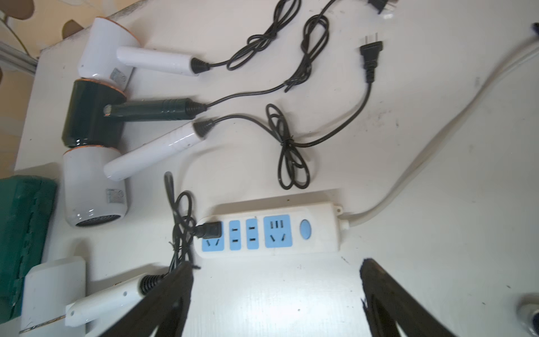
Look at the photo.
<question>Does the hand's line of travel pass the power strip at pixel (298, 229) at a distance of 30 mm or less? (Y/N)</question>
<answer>N</answer>
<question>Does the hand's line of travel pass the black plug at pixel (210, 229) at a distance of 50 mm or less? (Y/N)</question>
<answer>N</answer>
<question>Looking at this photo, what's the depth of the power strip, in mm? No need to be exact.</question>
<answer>221 mm</answer>
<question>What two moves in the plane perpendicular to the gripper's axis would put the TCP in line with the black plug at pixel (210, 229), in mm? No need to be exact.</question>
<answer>left: 81 mm, then down: 90 mm</answer>
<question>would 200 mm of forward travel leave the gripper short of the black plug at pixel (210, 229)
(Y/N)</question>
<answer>N</answer>
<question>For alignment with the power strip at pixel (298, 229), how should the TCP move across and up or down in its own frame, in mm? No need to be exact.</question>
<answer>right: 30 mm, then down: 73 mm</answer>
